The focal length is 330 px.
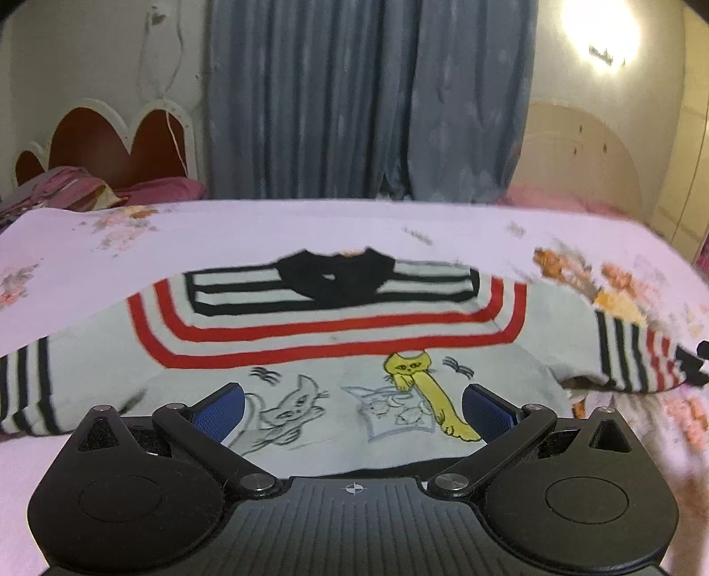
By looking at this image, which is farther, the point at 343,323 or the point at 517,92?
the point at 517,92

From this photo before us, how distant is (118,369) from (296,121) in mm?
1432

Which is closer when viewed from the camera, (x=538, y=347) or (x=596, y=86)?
(x=538, y=347)

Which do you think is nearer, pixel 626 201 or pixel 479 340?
pixel 479 340

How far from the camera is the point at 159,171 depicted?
1.357 m

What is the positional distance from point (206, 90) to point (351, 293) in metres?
1.468

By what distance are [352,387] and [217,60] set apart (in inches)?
61.95

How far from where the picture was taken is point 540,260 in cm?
51.1

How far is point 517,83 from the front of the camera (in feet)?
4.139

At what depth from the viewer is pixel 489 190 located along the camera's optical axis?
5.247ft

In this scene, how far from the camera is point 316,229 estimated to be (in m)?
0.517

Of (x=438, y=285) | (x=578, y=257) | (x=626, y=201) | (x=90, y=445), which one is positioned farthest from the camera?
(x=626, y=201)

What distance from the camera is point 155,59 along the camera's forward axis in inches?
41.14

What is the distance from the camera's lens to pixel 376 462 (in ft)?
0.761

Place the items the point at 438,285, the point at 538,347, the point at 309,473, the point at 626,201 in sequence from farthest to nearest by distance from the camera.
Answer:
1. the point at 626,201
2. the point at 438,285
3. the point at 538,347
4. the point at 309,473

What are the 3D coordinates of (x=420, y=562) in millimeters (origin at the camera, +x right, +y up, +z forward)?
(10, -40, 40)

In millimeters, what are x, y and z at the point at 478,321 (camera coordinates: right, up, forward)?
(140, -19, 367)

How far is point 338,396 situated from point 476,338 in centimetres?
16.6

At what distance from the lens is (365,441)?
0.248 m

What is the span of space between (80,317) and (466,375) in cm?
45.9

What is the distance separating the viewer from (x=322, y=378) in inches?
11.67

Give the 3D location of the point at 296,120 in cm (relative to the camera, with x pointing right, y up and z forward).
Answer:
(-28.4, 85.9, 135.7)

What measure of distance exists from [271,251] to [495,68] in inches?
62.12
